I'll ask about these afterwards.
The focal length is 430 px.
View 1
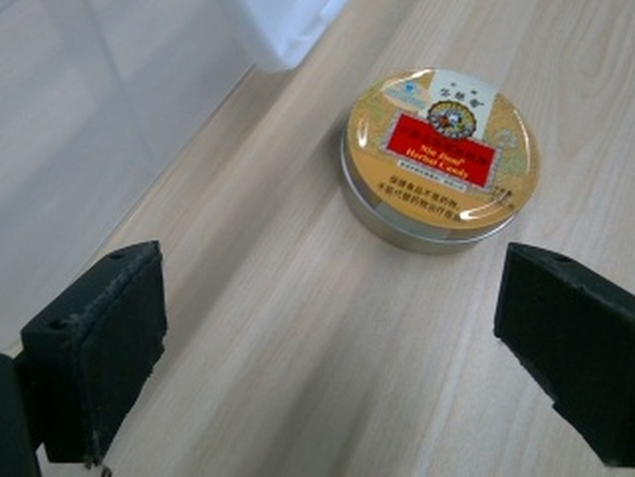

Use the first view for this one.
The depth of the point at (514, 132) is 164 millimeters.
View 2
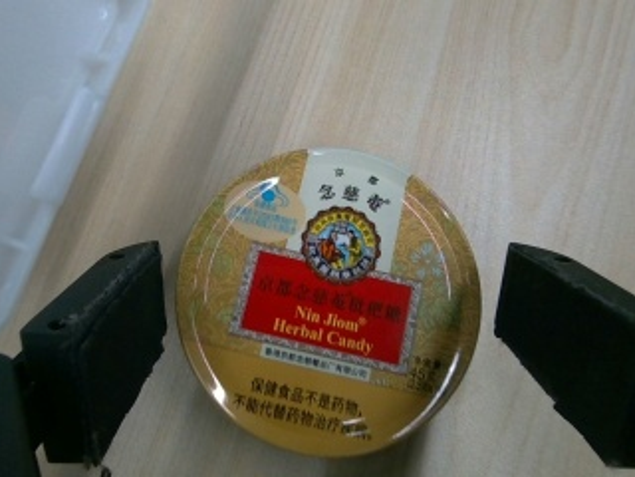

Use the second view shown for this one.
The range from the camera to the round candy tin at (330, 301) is 99 millimeters.
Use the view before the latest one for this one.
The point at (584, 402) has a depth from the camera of 75 millimeters.
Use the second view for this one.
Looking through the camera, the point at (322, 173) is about 105 millimeters away.
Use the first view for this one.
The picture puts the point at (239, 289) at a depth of 153 millimeters.
